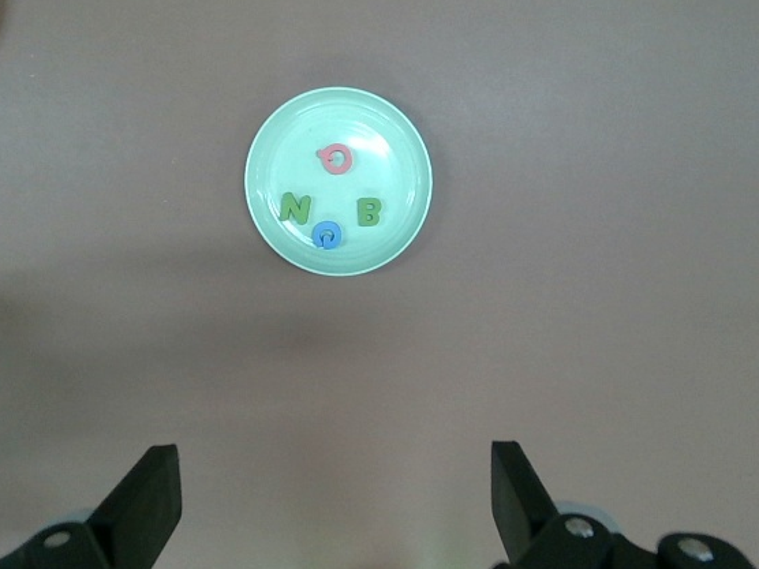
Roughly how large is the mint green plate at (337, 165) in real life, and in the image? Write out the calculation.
Actual size: about 19.8 cm
Edge pixels: (245, 181), (432, 181)
Apparent size = 432 - 245 = 187 px
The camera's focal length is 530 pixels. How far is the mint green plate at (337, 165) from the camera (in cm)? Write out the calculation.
Depth = focal length * actual size / apparent size = 530 * 19.8 / 187 = 56.1 cm
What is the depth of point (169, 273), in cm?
60.6
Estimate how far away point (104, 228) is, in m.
0.598
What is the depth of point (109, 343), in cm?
62.3
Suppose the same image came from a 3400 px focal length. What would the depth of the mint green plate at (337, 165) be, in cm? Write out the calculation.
Depth = focal length * actual size / apparent size = 3400 * 19.8 / 187 = 360.0 cm
